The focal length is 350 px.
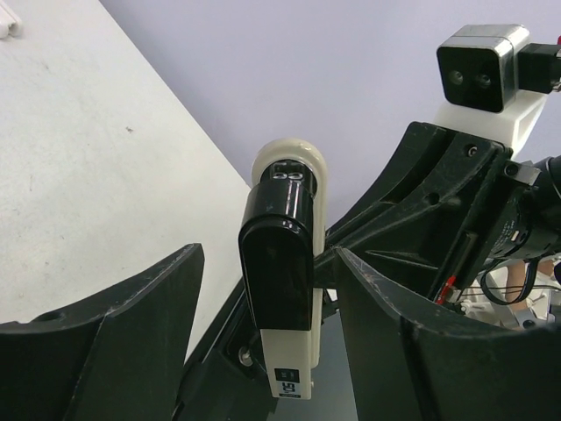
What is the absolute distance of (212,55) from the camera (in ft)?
2.313

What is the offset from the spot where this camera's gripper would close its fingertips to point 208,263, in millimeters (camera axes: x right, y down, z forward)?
(-111, 64, 420)

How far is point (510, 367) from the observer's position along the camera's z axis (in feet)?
0.130

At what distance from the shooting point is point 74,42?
0.577 metres

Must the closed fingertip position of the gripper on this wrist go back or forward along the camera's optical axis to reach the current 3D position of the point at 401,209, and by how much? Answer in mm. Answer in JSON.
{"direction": "forward", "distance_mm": 41}

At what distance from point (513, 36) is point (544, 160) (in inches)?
4.03

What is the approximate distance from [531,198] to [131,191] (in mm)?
491

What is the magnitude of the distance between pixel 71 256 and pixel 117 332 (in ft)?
1.306

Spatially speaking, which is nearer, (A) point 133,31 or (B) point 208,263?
(B) point 208,263

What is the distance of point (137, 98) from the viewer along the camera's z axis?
63.1 cm

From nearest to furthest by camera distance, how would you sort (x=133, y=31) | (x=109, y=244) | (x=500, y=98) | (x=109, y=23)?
1. (x=500, y=98)
2. (x=109, y=244)
3. (x=109, y=23)
4. (x=133, y=31)

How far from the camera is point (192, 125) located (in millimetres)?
720

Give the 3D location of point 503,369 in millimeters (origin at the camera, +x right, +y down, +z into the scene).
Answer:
(27, 19, 41)

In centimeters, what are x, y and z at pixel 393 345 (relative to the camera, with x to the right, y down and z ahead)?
(2.4, 2.7, 7.1)

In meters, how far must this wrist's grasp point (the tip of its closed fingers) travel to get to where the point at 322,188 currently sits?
0.044

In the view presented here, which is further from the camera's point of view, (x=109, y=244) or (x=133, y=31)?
(x=133, y=31)

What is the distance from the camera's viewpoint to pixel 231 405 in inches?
18.71

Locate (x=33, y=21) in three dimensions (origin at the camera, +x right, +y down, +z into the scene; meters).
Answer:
(-0.384, -0.302, 0.534)

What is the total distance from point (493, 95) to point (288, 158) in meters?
0.128

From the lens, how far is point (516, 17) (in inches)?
21.61

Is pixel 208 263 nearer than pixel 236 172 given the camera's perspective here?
Yes

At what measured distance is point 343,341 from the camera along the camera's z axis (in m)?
0.760

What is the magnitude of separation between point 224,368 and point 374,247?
38.8cm

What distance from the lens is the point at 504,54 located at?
0.581ft

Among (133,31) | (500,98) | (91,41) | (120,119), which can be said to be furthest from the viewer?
(133,31)

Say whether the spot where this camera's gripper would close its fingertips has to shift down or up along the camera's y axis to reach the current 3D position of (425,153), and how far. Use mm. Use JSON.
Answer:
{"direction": "up", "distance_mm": 54}

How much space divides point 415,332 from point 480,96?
0.189m
